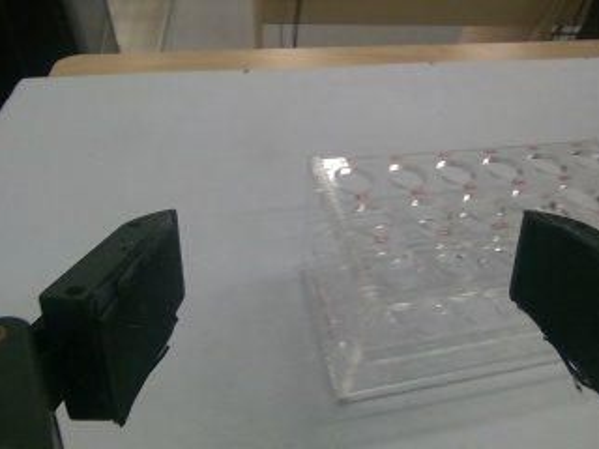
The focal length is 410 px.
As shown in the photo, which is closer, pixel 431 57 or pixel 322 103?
pixel 322 103

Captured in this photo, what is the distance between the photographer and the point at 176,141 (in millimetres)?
305

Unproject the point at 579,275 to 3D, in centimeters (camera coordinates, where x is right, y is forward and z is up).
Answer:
(5.6, 8.0, -1.0)

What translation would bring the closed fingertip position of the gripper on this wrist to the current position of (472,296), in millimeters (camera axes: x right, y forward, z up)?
(47, 23, -18)

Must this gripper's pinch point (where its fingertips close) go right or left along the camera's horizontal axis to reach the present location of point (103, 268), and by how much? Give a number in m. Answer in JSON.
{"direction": "left", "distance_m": 0.045}

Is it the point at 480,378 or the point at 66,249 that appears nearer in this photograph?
the point at 480,378

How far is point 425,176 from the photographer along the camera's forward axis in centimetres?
17.7

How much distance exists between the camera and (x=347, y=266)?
0.14 meters

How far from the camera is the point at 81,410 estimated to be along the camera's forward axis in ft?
0.22

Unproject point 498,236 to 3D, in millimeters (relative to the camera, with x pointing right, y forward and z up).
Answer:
(77, 155, -5)

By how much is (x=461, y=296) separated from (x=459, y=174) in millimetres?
67

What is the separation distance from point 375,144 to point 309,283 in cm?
14.8

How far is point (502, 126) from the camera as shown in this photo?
34.7cm

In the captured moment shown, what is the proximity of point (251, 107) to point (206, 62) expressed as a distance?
0.469 feet

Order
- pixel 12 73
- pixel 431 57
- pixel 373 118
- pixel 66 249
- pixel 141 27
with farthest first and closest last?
1. pixel 141 27
2. pixel 12 73
3. pixel 431 57
4. pixel 373 118
5. pixel 66 249

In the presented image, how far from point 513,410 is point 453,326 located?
0.04 metres

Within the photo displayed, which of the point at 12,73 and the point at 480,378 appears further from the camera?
the point at 12,73

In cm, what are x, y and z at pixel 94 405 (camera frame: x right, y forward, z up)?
(-3.4, 6.6, -3.0)

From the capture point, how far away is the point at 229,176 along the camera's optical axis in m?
0.28

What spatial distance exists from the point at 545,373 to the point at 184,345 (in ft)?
0.56

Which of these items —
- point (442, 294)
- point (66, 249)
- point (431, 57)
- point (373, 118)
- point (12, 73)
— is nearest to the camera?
point (442, 294)

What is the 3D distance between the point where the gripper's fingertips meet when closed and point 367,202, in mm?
55

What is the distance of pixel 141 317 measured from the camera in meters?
0.07

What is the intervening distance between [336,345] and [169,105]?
0.843ft

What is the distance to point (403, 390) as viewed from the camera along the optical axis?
0.18 m

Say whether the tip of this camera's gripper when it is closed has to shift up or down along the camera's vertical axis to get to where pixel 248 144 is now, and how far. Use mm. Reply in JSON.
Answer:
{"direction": "up", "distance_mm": 66}

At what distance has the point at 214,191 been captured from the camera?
26.7 centimetres
